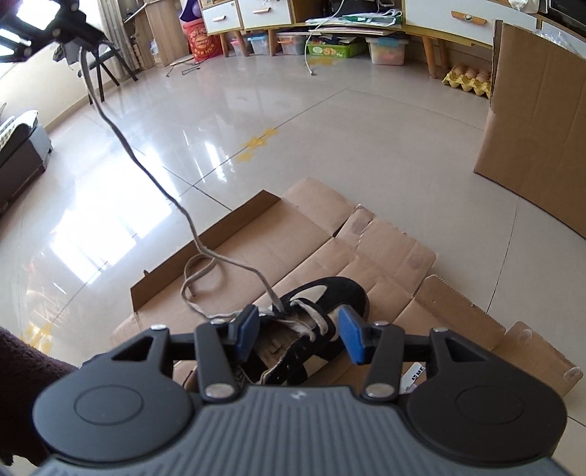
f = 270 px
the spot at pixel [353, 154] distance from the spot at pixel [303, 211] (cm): 20
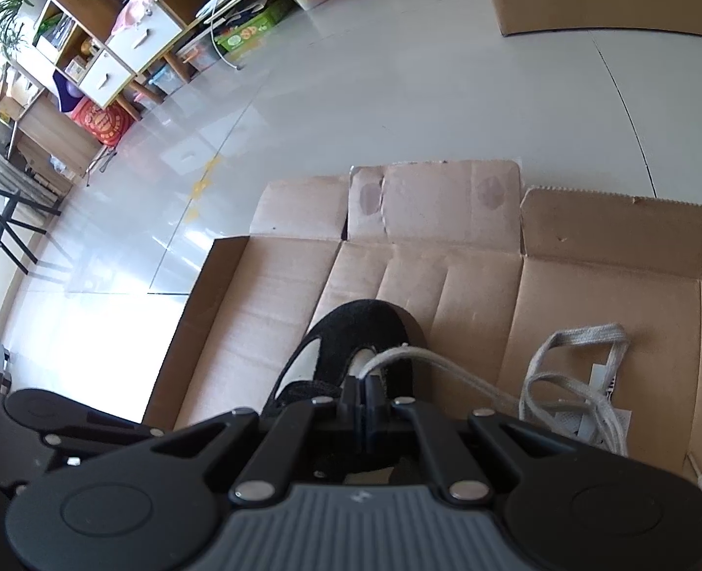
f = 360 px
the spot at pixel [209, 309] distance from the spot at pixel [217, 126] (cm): 48
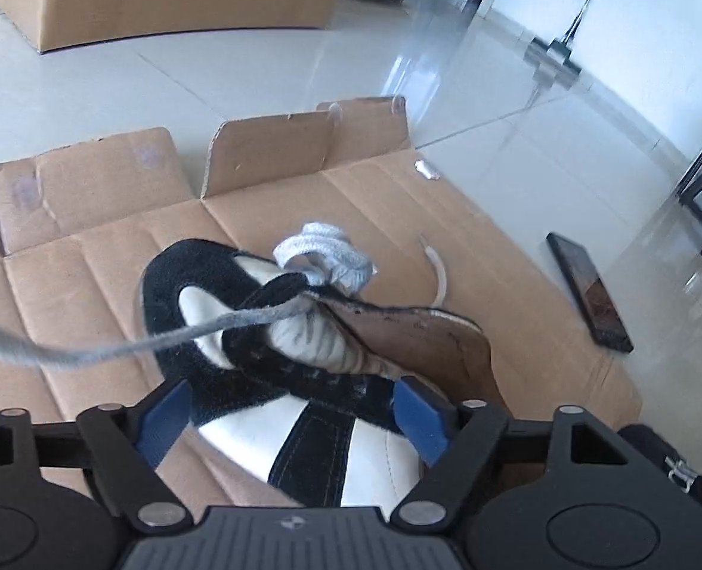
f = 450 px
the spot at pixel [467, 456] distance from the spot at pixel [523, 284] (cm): 37
